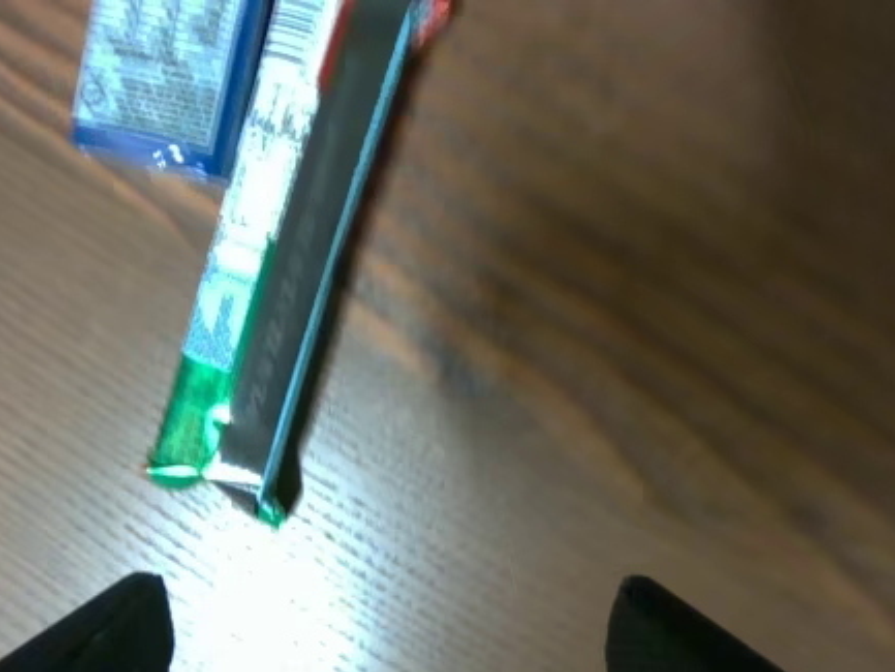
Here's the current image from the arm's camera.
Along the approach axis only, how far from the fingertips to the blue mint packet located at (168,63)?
The blue mint packet located at (168,63): 9.3 centimeters.
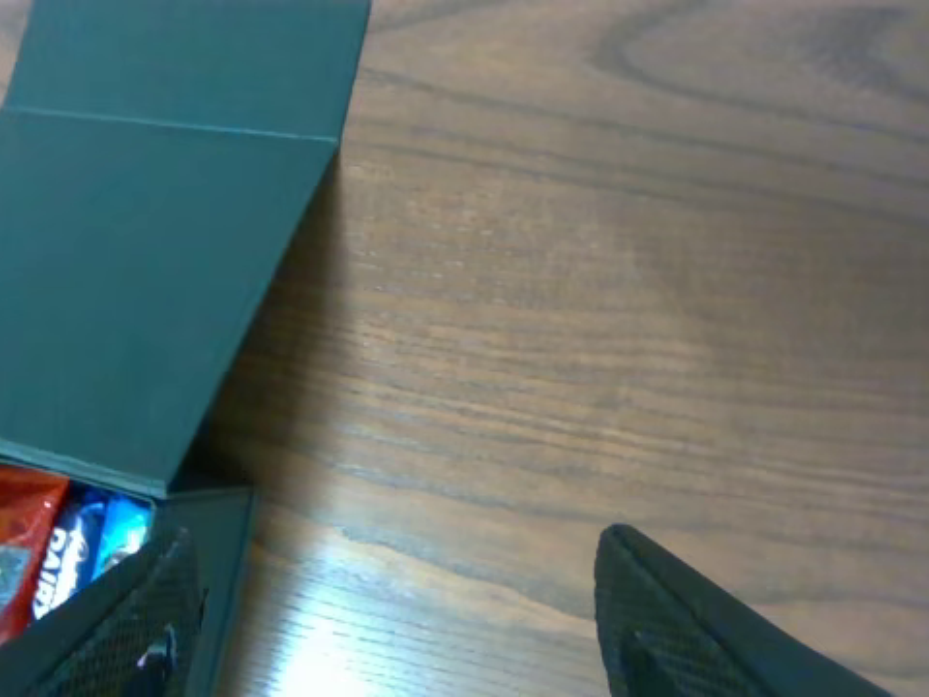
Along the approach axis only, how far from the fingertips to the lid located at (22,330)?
The lid located at (22,330): 16.1 centimeters.
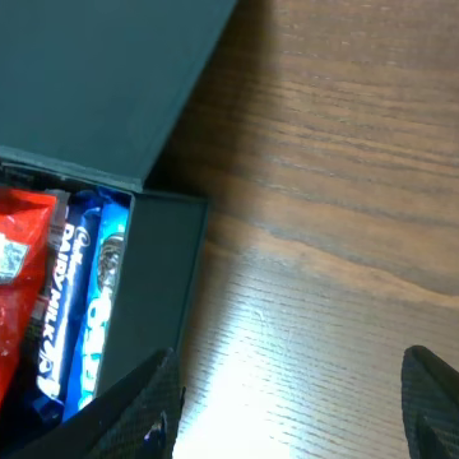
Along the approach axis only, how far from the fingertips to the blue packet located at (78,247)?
The blue packet located at (78,247): 14.4 centimeters.
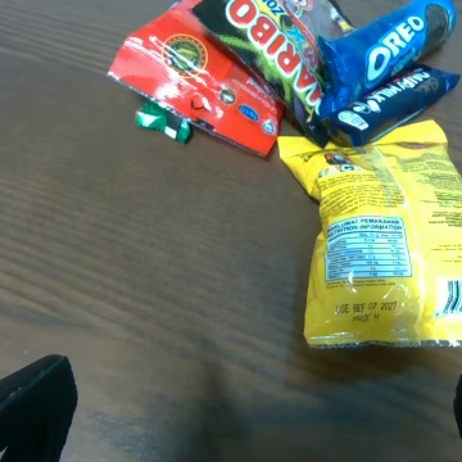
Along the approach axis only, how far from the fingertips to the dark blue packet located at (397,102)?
The dark blue packet located at (397,102): 23.1 centimeters.
